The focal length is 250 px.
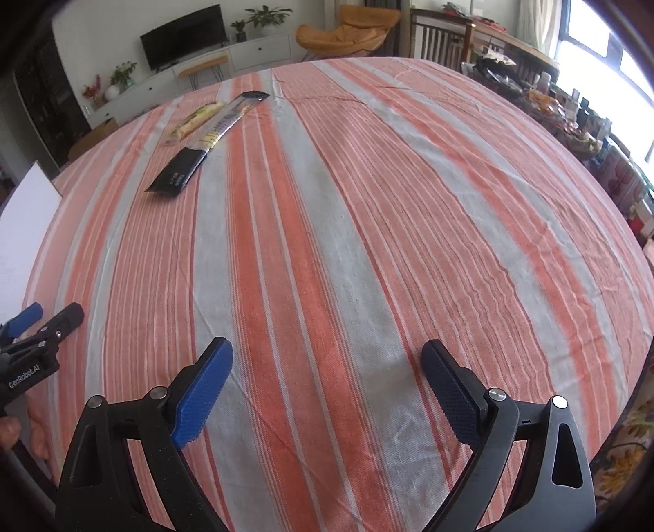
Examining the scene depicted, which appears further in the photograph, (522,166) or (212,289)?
(522,166)

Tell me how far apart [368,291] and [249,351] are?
0.070m

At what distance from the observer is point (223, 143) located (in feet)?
0.754

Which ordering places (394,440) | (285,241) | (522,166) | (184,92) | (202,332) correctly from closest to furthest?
1. (394,440)
2. (202,332)
3. (285,241)
4. (522,166)
5. (184,92)

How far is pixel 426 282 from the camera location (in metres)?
0.135

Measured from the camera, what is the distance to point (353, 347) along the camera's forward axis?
0.120m

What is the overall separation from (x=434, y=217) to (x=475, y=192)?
56 mm

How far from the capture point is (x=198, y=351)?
0.402 ft

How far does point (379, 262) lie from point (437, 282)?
3.6cm

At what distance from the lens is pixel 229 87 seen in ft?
1.157

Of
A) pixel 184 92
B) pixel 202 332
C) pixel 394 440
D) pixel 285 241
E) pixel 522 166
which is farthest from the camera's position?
pixel 184 92

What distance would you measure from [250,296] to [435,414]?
0.116 m

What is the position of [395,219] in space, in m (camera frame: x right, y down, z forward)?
(0.048, -0.034, 0.159)

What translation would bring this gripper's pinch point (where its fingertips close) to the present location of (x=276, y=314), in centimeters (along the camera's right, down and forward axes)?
(-2.6, -1.4, 0.3)

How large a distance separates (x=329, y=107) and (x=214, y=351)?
284mm

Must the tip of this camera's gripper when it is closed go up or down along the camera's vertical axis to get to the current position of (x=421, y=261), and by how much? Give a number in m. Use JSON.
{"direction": "up", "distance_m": 0.042}

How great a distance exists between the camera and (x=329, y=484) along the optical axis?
0.085m

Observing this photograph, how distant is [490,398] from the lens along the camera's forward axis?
0.063 metres

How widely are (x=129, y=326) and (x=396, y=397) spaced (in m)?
0.169

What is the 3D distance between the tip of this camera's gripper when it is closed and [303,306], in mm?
21

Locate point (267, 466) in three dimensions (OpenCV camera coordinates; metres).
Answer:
(-0.026, 0.092, 0.091)

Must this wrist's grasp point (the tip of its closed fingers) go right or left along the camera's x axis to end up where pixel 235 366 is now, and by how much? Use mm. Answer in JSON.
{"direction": "left", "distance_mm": 46}

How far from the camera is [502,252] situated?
0.141 meters

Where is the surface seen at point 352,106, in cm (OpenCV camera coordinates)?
(3.4, -19.5, 25.3)

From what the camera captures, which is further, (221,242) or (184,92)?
(184,92)

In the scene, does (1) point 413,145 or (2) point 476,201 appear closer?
(2) point 476,201

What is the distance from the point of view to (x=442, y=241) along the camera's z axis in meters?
0.149
